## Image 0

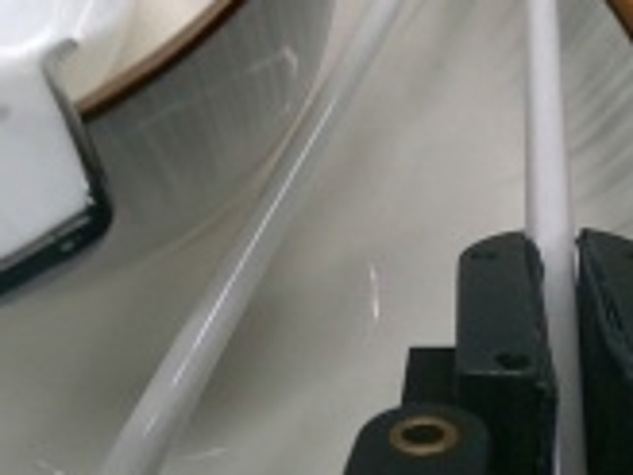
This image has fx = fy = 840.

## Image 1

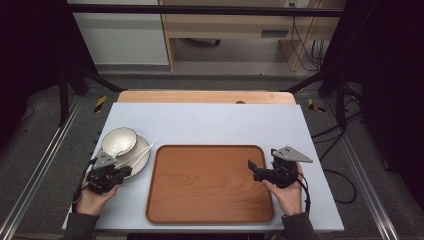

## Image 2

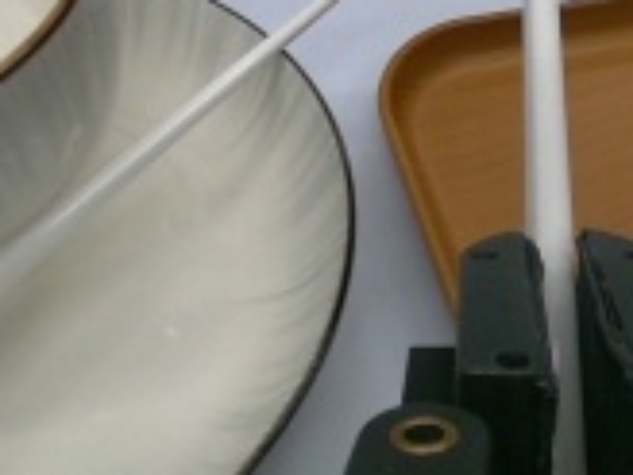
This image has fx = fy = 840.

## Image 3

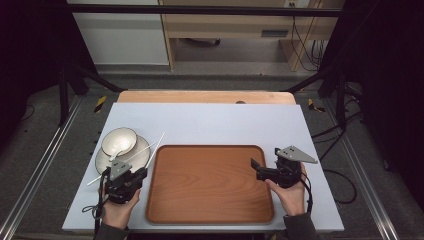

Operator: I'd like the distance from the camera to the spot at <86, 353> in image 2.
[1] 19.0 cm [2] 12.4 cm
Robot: [1]
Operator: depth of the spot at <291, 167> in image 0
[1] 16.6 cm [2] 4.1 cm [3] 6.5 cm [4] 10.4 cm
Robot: [1]
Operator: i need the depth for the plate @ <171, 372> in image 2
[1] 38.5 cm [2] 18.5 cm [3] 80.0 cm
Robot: [2]
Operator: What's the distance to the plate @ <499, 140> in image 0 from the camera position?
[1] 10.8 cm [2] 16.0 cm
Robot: [2]
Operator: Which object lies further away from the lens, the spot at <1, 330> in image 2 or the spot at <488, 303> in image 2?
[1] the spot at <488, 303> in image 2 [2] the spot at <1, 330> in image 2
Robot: [2]
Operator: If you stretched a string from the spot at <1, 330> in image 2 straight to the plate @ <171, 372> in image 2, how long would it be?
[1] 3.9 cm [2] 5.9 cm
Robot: [1]
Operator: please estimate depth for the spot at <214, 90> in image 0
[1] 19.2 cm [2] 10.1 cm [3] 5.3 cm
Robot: [2]
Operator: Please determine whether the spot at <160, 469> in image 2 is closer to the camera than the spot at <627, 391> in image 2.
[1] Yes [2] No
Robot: [2]
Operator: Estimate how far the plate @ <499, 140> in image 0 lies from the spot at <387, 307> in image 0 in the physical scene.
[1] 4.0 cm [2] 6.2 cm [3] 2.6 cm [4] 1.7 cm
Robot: [1]
